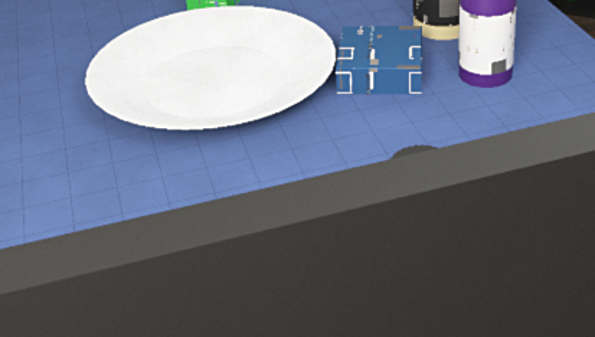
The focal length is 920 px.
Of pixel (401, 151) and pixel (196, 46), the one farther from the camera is pixel (196, 46).
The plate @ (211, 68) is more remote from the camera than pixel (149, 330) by 63.6 cm.
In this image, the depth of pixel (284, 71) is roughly 90.2 cm.
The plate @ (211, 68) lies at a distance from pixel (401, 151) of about 24.7 cm.
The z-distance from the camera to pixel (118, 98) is 86.3 cm.
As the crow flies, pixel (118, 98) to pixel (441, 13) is 33.1 cm.
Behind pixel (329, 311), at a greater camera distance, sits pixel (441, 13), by 62.4 cm.
